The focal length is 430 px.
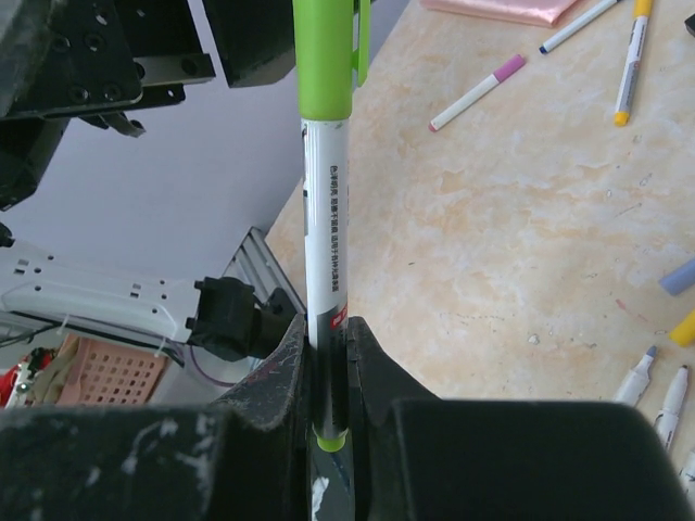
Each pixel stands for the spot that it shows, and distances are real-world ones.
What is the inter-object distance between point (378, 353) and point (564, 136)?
1.183ft

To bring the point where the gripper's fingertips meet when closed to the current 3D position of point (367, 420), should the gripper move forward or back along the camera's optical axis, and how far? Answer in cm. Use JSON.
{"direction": "back", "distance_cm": 7.9}

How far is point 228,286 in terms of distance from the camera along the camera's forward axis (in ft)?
1.67

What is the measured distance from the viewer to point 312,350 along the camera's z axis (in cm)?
11.3

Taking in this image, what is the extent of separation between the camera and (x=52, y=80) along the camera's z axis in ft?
0.41

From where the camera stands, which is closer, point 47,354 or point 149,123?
point 149,123

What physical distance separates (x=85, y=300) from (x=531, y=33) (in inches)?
21.63

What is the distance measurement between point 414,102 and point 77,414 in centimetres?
59.6

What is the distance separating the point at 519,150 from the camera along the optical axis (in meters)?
0.41

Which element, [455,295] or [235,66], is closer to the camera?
[235,66]

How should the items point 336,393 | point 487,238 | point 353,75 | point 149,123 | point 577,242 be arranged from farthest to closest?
1. point 149,123
2. point 487,238
3. point 577,242
4. point 336,393
5. point 353,75

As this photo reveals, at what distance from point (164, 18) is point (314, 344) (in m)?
0.14

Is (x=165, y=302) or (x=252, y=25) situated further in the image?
(x=165, y=302)

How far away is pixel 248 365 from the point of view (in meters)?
0.66

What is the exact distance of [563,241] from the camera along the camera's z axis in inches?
13.72

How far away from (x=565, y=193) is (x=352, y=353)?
0.32 metres

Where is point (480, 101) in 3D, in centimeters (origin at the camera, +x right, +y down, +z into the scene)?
(15.0, -18.4, 47.8)

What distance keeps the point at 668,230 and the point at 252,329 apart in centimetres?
42.8

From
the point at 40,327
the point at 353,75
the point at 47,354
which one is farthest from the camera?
the point at 47,354

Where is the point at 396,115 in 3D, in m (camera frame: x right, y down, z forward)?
(0.069, -0.207, 0.592)

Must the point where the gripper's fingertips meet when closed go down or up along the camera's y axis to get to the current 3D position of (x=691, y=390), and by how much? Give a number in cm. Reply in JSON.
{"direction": "down", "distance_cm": 5.6}

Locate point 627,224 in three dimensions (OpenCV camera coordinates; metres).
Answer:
(0.209, -0.030, 0.315)

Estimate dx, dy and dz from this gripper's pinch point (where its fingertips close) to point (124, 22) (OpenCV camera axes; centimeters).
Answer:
(-7.7, -10.8, 0.3)

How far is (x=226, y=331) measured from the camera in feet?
1.60

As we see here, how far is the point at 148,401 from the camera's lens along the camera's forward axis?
35.61 inches

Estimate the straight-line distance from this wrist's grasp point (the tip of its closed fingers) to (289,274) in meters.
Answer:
0.52

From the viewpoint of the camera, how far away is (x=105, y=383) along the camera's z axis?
2.733 ft
